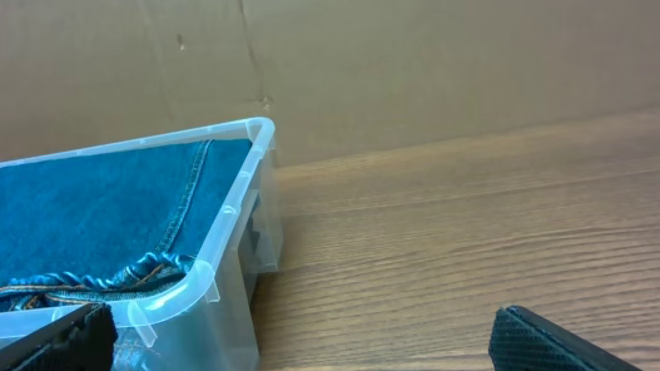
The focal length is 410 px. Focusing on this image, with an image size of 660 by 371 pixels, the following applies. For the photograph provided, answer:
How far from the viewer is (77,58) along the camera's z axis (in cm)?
56.9

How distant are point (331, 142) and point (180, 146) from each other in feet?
0.91

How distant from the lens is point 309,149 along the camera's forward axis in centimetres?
63.8

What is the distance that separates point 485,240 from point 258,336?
23.2 centimetres

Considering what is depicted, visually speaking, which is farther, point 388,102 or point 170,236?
point 388,102

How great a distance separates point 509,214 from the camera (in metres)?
0.43

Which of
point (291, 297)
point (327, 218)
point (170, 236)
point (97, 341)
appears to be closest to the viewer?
point (97, 341)

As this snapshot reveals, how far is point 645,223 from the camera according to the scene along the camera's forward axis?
0.39m

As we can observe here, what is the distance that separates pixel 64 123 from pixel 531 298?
673 mm

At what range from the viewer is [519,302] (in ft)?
1.09

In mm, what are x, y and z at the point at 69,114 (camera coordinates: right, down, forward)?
(-411, -112, 608)

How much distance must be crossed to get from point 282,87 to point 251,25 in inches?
3.76

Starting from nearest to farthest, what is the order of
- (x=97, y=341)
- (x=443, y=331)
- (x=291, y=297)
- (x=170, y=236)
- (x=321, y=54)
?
(x=97, y=341) → (x=170, y=236) → (x=443, y=331) → (x=291, y=297) → (x=321, y=54)

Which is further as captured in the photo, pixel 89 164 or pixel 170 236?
pixel 89 164

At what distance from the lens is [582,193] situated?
446 millimetres

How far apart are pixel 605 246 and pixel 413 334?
19.4 cm

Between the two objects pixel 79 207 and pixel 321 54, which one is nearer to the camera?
pixel 79 207

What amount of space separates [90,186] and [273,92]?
1.013ft

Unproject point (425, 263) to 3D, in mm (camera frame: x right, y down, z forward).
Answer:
(88, 73, 389)

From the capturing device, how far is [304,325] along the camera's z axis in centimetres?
34.5

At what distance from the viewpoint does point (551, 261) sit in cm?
36.5

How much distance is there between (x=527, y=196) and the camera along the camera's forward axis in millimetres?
460

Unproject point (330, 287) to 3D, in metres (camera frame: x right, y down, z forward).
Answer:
(-0.001, 0.095, 0.381)
